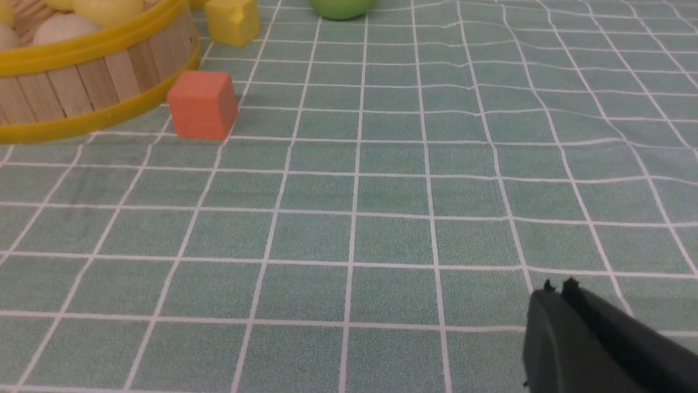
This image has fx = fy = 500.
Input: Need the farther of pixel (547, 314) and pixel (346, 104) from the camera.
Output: That would be pixel (346, 104).
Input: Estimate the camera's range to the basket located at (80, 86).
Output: Looks like 37.5 cm.
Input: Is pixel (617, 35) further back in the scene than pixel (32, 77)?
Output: yes
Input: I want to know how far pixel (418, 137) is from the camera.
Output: Pixel (418, 137) sits about 38.0 cm away.
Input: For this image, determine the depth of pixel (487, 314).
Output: Roughly 26.6 cm.
